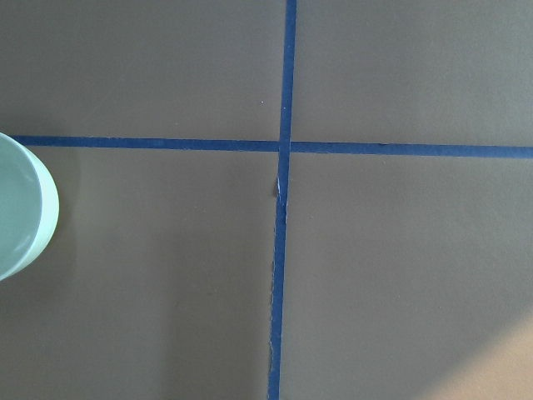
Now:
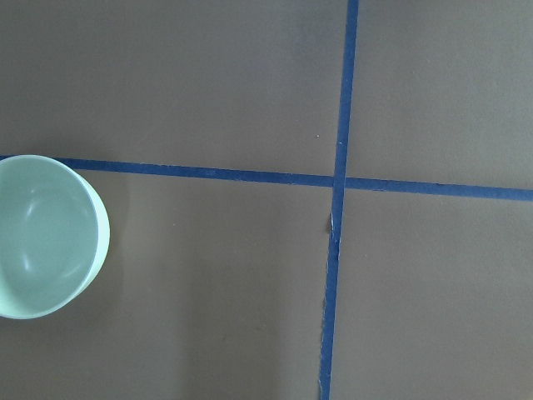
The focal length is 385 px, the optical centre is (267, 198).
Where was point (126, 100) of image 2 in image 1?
[74, 75]
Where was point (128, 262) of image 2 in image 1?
[81, 235]
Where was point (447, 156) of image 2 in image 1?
[388, 116]
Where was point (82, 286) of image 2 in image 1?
[27, 256]
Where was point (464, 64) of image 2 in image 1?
[402, 26]
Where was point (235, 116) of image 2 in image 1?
[181, 86]
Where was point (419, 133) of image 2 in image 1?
[360, 95]
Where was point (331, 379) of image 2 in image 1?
[283, 340]
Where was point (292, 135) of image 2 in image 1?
[237, 102]
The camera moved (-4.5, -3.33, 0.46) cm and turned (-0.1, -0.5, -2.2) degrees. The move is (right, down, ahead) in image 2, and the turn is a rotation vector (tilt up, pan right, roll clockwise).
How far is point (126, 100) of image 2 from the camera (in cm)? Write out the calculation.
Same point in image 1: (74, 75)
Lens distortion: small
Without the rotation = (74, 75) rotated by (0.1, 0.5, 2.2) degrees = (83, 68)
Parallax in x = 83 - 126 = -43 px
Pixels from centre = 83 - 267 = -184 px
Depth = (focal length · move right - pixels from centre · move ahead) / parallax = (385 · (-4.5) - (-184) · 0.46) / (-43) = (-1732.5 - (-84.64)) / (-43) = -1647.86 / (-43) = 38.3 cm
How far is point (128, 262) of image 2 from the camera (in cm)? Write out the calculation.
Same point in image 1: (81, 235)
Lens distortion: small
Without the rotation = (81, 235) rotated by (0.1, 0.5, 2.2) degrees = (84, 227)
Parallax in x = 84 - 128 = -44 px
Pixels from centre = 84 - 267 = -183 px
Depth = (focal length · move right - pixels from centre · move ahead) / parallax = (385 · (-4.5) - (-183) · 0.46) / (-44) = (-1732.5 - (-84.18)) / (-44) = -1648.32 / (-44) = 37.5 cm
